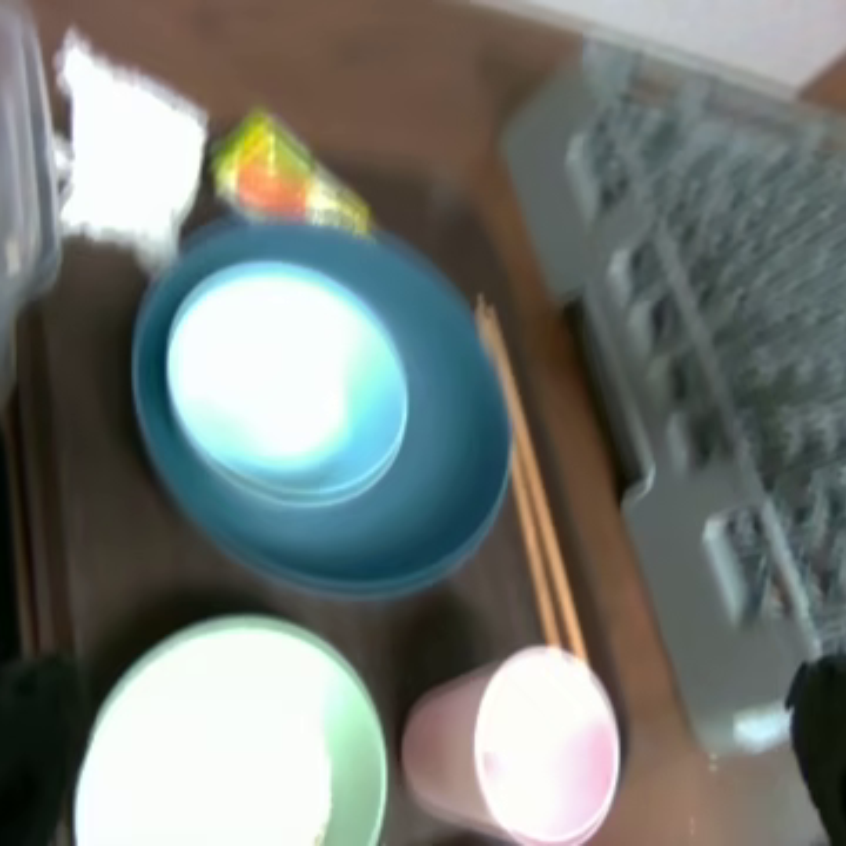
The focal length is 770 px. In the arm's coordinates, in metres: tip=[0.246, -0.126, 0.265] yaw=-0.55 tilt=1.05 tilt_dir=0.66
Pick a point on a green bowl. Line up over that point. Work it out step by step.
Green bowl: at (240, 701)
Where the gripper would land: (72, 779)
Gap right in the image ≈ 0.057 m
Gap up in the image ≈ 0.033 m
Image right, in the arm's axes = (cos(yaw), sin(yaw)) = (cos(-0.55), sin(-0.55)) = (0.853, -0.523)
Image up, in the arm's axes = (-sin(yaw), cos(yaw)) = (0.523, 0.853)
Move = gap right × image right + gap up × image up = 0.057 × (0.853, -0.523) + 0.033 × (0.523, 0.853) = (0.066, -0.002) m
Goal = tip + move = (0.246, -0.126) + (0.066, -0.002) = (0.312, -0.128) m
Length of the move = √(0.066² + (-0.002)²) = 0.066 m
Already lined up (within 0.02 m)? 0.066 ≥ 0.02, so no
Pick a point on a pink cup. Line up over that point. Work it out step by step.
Pink cup: at (513, 736)
Where the gripper would land: (72, 779)
Gap right in the image ≈ 0.166 m
Gap up in the image ≈ 0.022 m
Image right, in the arm's axes = (cos(yaw), sin(yaw)) = (cos(-0.55), sin(-0.55)) = (0.853, -0.523)
Image up, in the arm's axes = (-sin(yaw), cos(yaw)) = (0.523, 0.853)
Move = gap right × image right + gap up × image up = 0.166 × (0.853, -0.523) + 0.022 × (0.523, 0.853) = (0.153, -0.068) m
Goal = tip + move = (0.246, -0.126) + (0.153, -0.068) = (0.399, -0.194) m
Length of the move = √(0.153² + (-0.068)²) = 0.167 m
Already lined up (within 0.02 m)? 0.167 ≥ 0.02, so no
